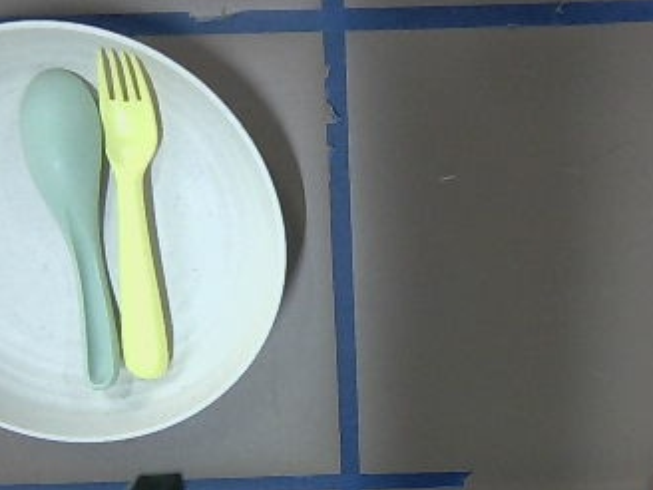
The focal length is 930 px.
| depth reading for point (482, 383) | 468 mm |
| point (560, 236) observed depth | 442 mm |
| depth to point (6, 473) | 499 mm |
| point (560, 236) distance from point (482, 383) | 86 mm |
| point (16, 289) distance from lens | 464 mm |
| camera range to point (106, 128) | 429 mm |
